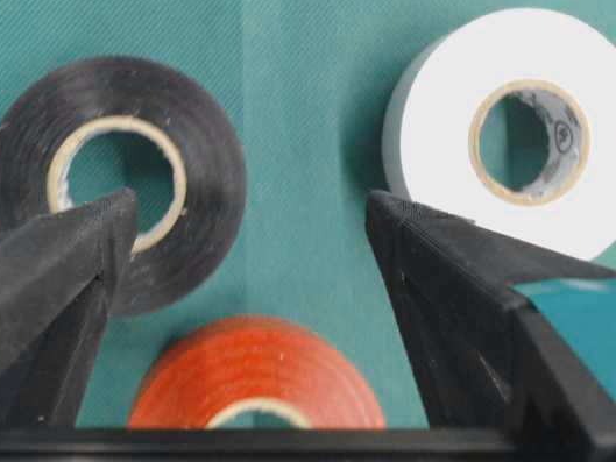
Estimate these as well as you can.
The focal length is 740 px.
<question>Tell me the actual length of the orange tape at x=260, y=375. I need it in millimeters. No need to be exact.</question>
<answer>58 millimeters.</answer>
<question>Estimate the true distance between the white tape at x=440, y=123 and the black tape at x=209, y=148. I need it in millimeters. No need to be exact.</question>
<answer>approx 65 millimeters</answer>
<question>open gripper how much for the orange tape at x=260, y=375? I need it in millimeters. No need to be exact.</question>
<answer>27 millimeters wide.</answer>
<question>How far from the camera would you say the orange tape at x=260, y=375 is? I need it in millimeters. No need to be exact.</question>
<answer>Roughly 201 millimeters.</answer>
